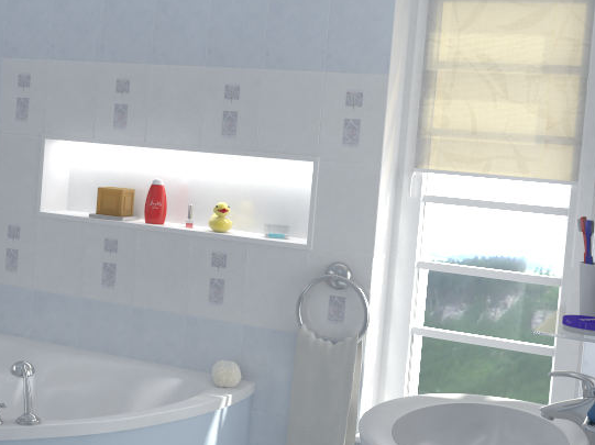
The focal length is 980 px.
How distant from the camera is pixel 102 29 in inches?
158

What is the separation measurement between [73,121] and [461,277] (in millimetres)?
1735

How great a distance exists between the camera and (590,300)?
1.77 m

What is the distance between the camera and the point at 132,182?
166 inches

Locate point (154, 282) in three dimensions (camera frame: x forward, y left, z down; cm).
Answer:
(398, 59, 25)

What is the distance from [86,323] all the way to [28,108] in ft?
3.18

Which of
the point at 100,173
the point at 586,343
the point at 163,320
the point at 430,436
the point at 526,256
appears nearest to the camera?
the point at 430,436

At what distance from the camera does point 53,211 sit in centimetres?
424

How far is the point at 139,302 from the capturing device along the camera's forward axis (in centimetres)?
401

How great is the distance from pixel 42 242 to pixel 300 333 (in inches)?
49.9

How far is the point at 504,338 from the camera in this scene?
3.66 meters

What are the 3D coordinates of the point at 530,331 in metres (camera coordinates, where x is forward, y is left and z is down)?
(3.62, -0.85, 0.40)

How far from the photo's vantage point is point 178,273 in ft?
12.9

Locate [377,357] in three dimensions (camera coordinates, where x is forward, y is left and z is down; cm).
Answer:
(381, -31, 52)

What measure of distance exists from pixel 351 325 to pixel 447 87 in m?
0.96

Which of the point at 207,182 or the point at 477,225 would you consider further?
the point at 207,182

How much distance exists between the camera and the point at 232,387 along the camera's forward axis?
371 cm

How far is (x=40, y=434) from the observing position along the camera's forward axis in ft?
9.91

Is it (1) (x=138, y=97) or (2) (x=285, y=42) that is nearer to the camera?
(2) (x=285, y=42)

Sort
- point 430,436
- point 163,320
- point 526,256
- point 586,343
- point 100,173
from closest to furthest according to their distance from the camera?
point 430,436 → point 586,343 → point 526,256 → point 163,320 → point 100,173

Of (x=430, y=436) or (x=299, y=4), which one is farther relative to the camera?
(x=299, y=4)

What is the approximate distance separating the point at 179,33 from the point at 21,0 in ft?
2.67

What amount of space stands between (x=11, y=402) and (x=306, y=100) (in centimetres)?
169
